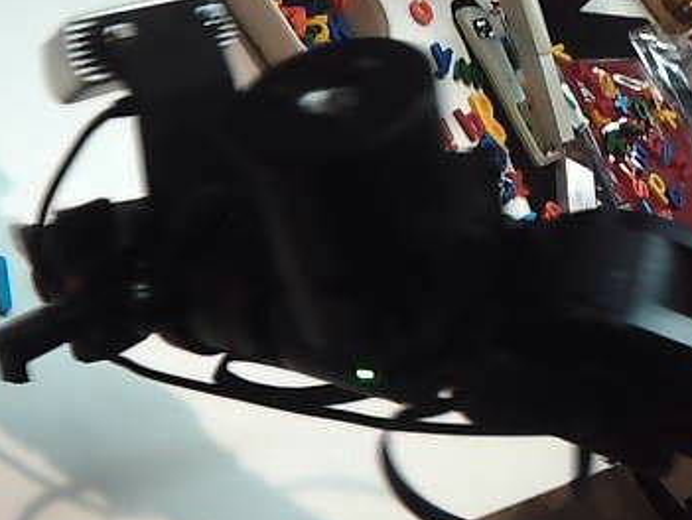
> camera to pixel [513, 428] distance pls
25.8 cm
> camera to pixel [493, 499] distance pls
64.1 cm
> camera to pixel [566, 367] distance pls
24.6 cm
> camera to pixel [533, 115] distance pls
83.4 cm
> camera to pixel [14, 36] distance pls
55.0 cm
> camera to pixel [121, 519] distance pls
46.6 cm
